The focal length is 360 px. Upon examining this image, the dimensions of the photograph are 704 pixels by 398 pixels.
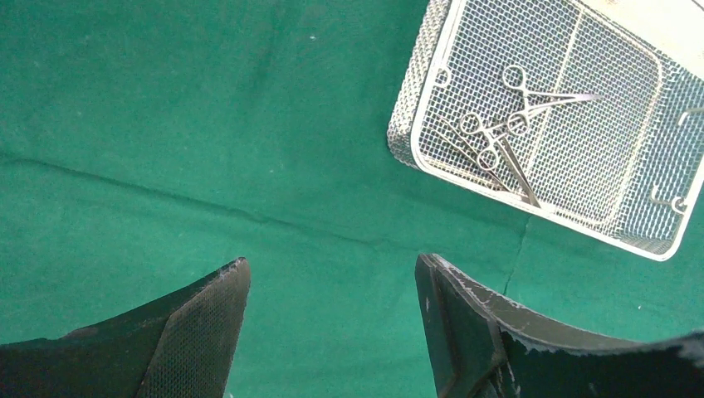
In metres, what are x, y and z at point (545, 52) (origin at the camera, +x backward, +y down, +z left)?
(-0.368, -0.156, -0.196)

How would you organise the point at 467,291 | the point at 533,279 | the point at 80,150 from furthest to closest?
the point at 533,279 > the point at 80,150 > the point at 467,291

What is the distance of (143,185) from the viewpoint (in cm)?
27.0

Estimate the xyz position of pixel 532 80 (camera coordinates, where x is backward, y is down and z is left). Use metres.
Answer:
(-0.370, -0.128, -0.183)

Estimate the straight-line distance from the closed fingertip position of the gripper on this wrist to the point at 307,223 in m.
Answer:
0.17

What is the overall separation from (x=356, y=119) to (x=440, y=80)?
3.18 inches

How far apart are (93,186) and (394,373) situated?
1.047 feet

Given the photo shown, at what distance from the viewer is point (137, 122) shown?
0.26 meters

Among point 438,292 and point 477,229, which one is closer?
point 438,292

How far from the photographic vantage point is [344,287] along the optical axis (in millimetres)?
336

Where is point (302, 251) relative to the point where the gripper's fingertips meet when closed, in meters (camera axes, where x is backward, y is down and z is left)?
(-0.169, 0.020, 0.041)

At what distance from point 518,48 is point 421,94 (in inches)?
6.60

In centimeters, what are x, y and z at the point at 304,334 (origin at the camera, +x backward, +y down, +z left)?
(-32.9, 12.3, 4.9)

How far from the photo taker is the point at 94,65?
0.819 feet

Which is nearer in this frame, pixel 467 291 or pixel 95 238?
pixel 467 291

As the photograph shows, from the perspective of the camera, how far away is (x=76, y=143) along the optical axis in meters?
0.25

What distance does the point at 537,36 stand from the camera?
361mm

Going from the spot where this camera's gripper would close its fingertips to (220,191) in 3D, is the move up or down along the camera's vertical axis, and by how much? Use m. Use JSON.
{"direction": "up", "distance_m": 0.033}

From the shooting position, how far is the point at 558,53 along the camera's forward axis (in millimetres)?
375

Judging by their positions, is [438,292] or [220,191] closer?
[438,292]

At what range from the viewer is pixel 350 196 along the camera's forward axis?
32.5cm

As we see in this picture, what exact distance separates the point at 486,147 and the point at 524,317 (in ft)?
0.98

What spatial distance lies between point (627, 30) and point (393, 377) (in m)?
0.47

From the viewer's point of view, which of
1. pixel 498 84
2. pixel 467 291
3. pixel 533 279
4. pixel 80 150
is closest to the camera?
pixel 467 291

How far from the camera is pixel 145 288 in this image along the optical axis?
0.28 metres

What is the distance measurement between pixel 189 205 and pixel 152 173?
3.6 cm

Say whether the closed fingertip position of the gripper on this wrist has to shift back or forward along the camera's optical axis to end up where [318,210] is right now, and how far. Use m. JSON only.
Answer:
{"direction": "forward", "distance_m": 0.169}
